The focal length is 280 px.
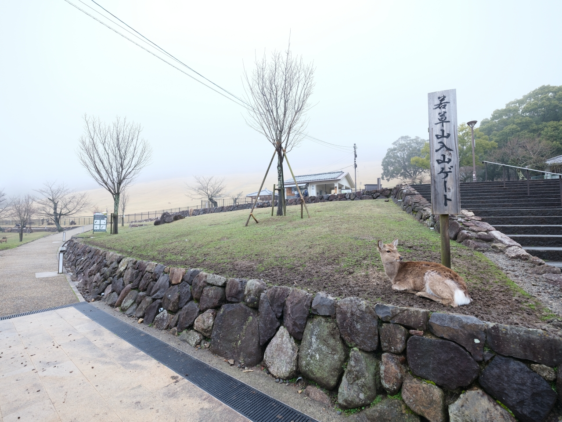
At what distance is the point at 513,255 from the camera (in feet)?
14.0

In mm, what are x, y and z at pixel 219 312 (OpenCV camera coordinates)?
(-961, 1577, 4391)

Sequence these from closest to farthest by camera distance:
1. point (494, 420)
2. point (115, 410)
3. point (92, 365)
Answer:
point (494, 420)
point (115, 410)
point (92, 365)

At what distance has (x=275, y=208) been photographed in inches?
682

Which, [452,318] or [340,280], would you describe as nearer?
[452,318]

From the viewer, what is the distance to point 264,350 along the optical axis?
377cm

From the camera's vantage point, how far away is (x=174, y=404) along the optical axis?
3.03m

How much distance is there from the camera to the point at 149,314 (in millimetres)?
5484

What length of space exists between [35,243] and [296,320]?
2643 cm

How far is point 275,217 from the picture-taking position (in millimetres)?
11430

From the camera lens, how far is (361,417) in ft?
8.83

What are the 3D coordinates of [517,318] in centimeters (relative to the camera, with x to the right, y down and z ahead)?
(213, 97, 254)

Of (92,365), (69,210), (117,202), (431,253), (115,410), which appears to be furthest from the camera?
(69,210)

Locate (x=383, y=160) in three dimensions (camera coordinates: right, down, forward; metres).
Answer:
(18.13, -8.97, 49.81)

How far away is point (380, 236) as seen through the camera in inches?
244

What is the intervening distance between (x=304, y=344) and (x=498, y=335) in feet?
6.23

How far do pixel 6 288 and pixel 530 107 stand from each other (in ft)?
135

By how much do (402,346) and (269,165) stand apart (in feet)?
29.7

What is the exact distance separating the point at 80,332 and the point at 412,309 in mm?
5495

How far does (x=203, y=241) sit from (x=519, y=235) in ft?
24.3

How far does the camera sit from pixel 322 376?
3.10 meters

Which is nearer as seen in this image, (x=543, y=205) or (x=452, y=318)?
(x=452, y=318)

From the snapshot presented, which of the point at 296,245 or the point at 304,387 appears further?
the point at 296,245
